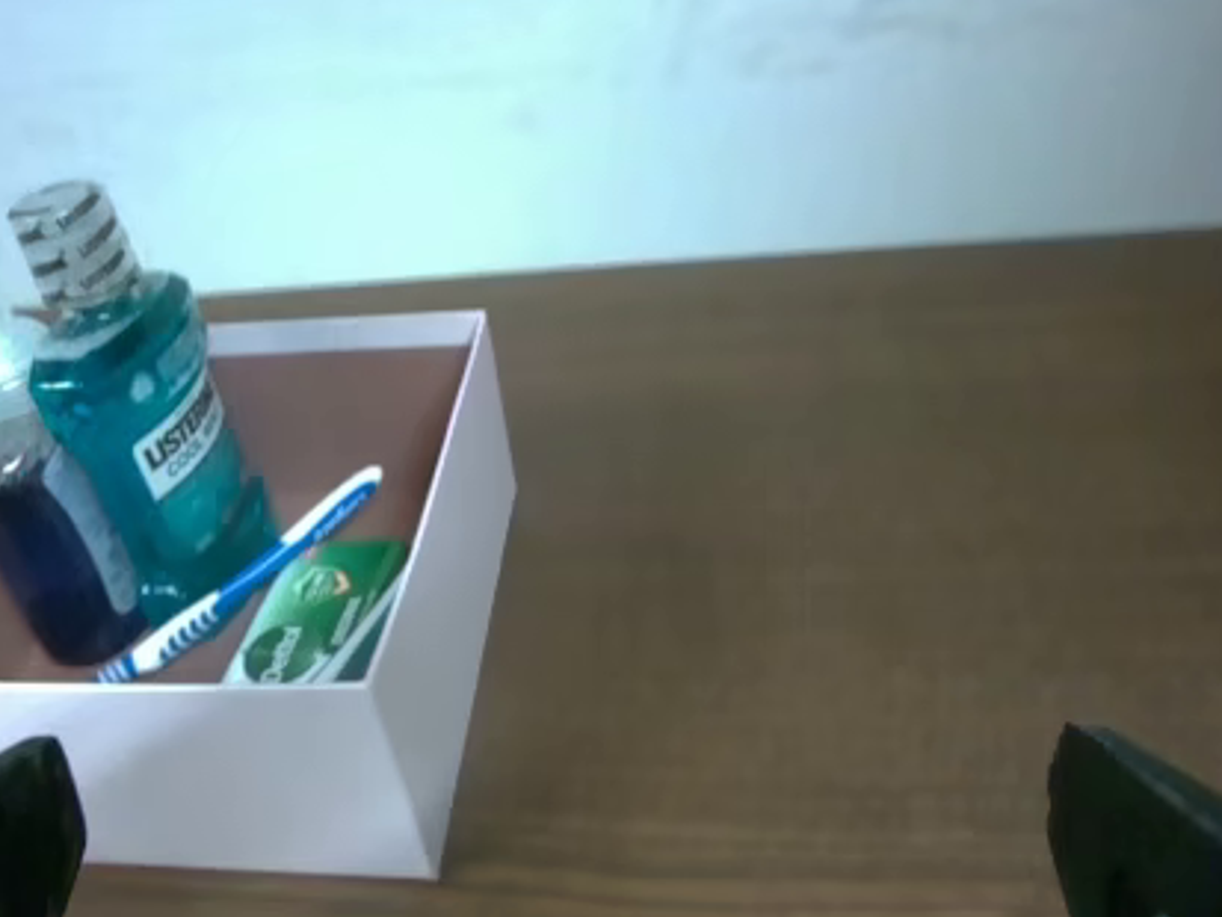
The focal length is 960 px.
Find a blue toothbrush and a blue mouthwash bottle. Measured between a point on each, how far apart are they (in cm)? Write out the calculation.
Blue toothbrush: at (208, 613), depth ≈ 36.9 cm
Blue mouthwash bottle: at (128, 406), depth ≈ 33.2 cm
Gap across the image ≈ 8.0 cm
Depth gap = 36.9 - 33.2 = 3.7 cm
Straight-line distance = sqrt(gap across the image^2 + depth gap^2) = sqrt(8.0^2 + 3.7^2) = 8.8 cm
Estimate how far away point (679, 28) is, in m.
0.56
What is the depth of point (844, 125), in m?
0.58
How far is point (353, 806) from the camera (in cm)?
27.2
